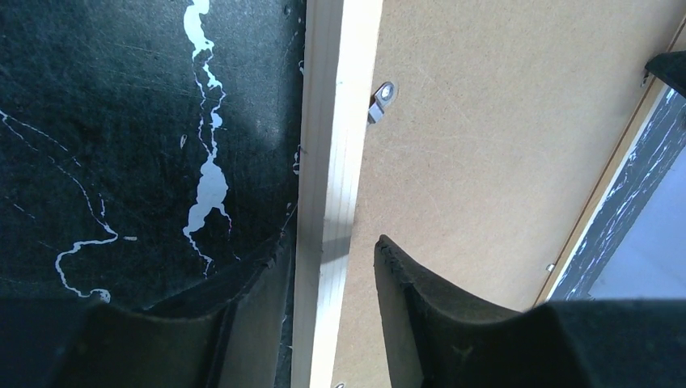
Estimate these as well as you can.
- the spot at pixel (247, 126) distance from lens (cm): 12
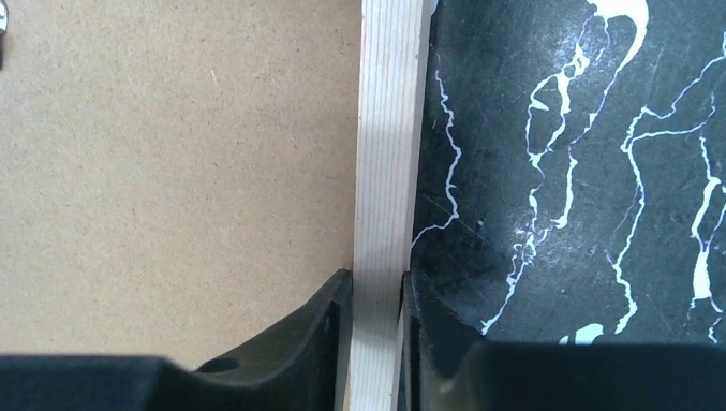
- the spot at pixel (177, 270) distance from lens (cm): 17
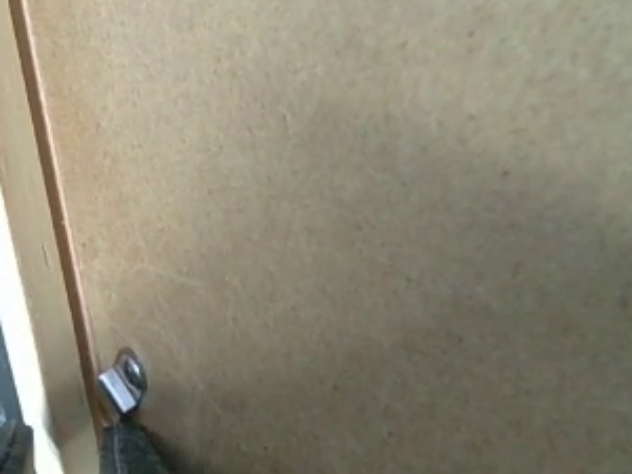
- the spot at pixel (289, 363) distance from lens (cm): 11
